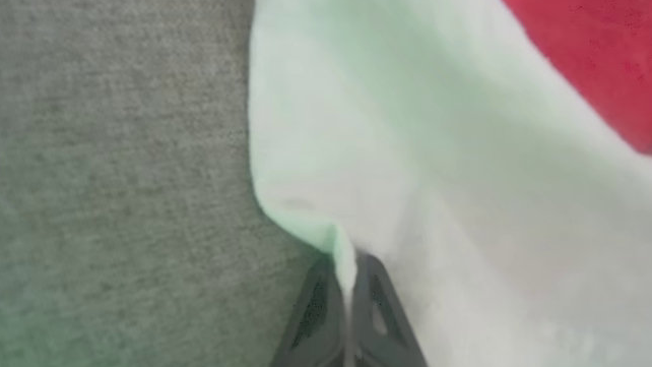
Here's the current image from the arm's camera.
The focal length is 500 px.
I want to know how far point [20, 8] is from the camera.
approximately 9.1 cm
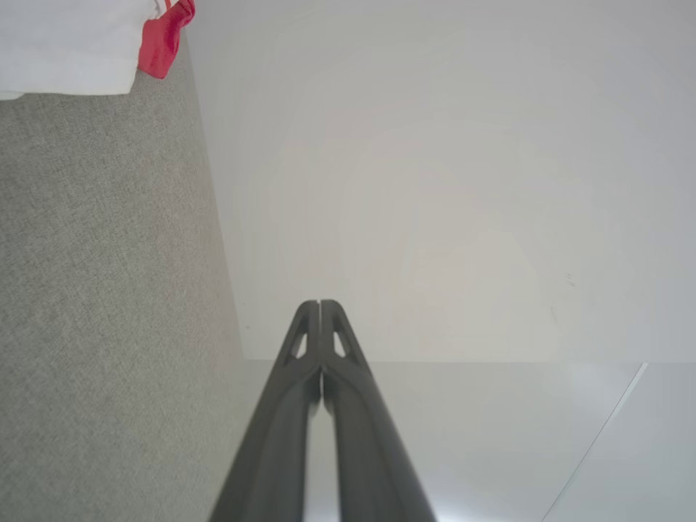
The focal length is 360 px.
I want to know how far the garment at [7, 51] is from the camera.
approximately 11.6 cm
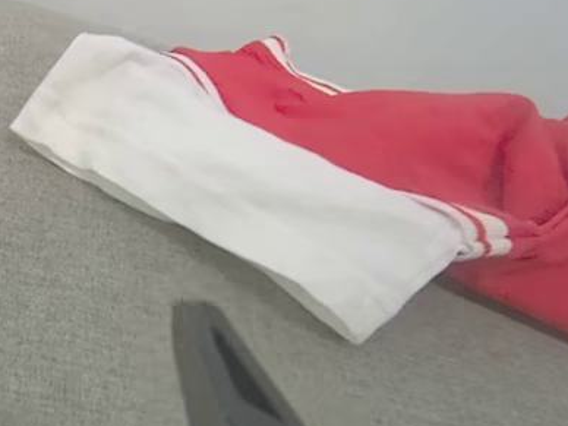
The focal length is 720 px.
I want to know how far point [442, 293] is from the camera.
approximately 29.1 cm
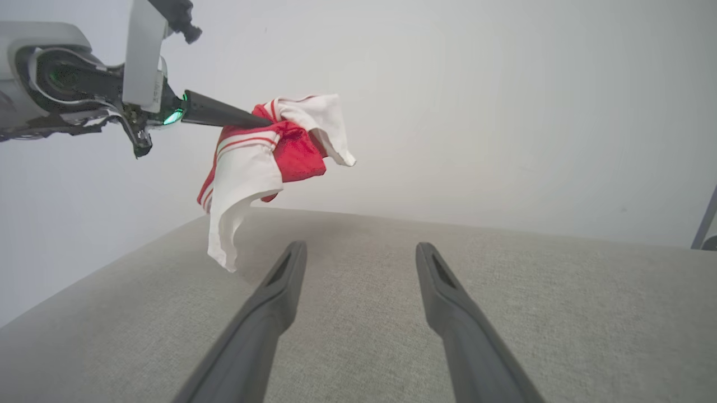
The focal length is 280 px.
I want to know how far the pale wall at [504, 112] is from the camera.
approximately 45.3 cm
